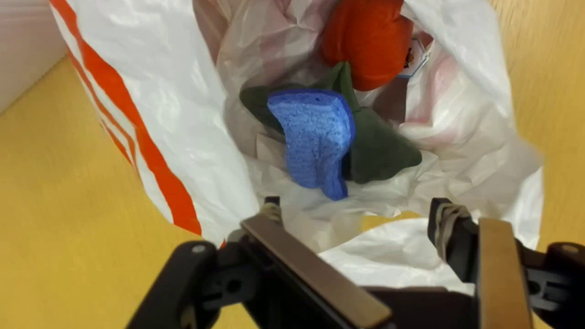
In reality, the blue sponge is 6.4 cm wide.
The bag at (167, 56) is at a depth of 14.5 cm.
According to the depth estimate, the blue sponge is 26.7 cm from the camera.
